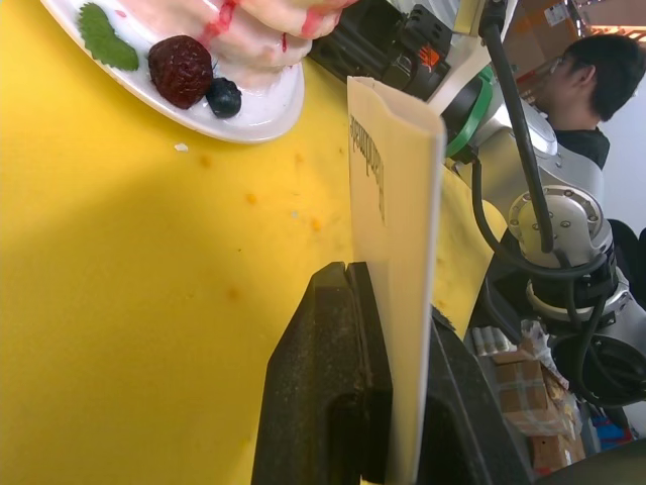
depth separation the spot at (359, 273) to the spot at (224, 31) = 4 cm
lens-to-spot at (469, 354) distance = 7 cm
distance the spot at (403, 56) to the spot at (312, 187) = 9 cm
